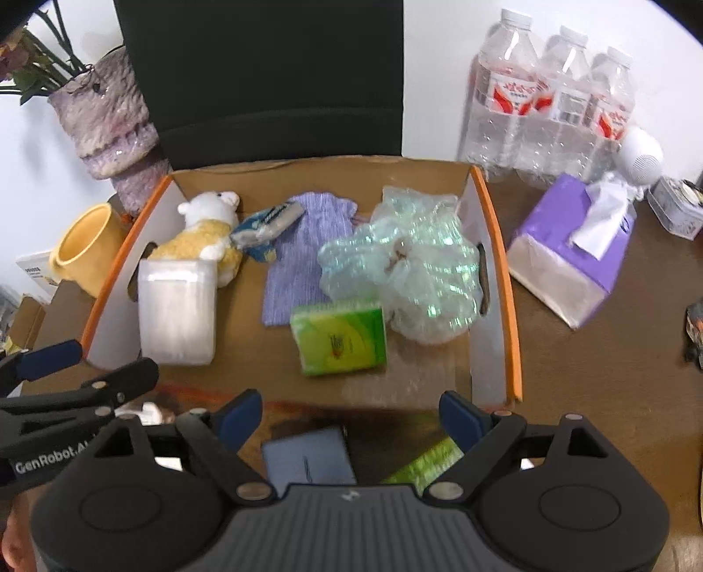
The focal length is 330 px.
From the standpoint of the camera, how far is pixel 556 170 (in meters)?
0.360

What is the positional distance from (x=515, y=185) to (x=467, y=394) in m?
0.294

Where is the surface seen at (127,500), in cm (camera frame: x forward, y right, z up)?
(4.4, -4.3, -3.5)

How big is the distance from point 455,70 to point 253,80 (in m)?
0.232

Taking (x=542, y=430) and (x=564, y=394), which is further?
(x=564, y=394)

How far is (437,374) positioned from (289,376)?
0.391 ft

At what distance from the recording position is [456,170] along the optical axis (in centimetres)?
28.4

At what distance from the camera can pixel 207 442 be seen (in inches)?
2.82

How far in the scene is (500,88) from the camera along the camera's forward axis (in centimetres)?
25.3

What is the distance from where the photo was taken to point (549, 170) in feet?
1.201

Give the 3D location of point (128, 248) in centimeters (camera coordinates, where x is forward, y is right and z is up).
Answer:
(25.8, -21.8, 6.7)

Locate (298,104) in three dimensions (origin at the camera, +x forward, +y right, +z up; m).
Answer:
(0.243, -0.049, 0.188)

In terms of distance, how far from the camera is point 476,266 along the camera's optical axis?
246 mm

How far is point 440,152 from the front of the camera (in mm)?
399

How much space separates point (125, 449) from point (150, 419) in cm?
18.3

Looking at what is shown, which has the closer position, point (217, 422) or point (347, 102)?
point (217, 422)

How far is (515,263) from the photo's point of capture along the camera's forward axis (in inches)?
10.94

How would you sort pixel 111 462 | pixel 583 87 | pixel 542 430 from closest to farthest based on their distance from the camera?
1. pixel 111 462
2. pixel 542 430
3. pixel 583 87

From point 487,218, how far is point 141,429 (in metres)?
0.267

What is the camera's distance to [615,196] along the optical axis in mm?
208

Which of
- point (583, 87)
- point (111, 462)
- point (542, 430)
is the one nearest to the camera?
point (111, 462)

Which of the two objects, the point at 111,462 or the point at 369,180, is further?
the point at 369,180

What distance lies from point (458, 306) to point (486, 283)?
1.14 inches
